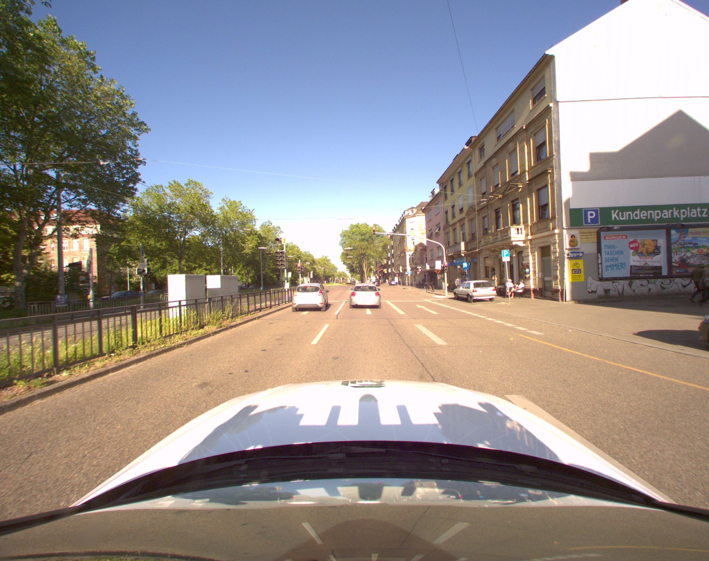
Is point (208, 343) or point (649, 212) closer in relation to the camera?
point (208, 343)

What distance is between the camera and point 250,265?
2342 inches

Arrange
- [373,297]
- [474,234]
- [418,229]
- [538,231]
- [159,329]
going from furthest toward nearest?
1. [418,229]
2. [474,234]
3. [538,231]
4. [373,297]
5. [159,329]

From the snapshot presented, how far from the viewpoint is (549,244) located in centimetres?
1602

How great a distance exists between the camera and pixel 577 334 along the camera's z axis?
767cm

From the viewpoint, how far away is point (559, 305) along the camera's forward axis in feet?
44.5

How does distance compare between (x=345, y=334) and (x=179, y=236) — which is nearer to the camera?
(x=345, y=334)

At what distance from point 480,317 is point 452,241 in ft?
75.0

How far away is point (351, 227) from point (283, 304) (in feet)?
205

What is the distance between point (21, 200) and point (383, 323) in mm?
22282

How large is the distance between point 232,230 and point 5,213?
104ft

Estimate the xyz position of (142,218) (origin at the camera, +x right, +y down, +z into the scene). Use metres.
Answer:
(-28.35, -7.76, 34.61)

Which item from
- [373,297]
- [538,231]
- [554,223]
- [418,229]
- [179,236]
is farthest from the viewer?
[418,229]

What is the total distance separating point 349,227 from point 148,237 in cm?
5073

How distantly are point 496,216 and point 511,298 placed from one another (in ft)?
25.0

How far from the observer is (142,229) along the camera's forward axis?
3501 cm

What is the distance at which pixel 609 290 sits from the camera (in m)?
14.9

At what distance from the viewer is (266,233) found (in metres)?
69.2

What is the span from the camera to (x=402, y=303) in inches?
694

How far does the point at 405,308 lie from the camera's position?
15.0 meters

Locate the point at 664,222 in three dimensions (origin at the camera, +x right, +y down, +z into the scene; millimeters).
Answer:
(17067, -3119, 14864)

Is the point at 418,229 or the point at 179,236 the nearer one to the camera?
the point at 179,236

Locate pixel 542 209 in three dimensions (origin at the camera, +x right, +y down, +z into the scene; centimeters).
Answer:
(1177, -438, 1703)
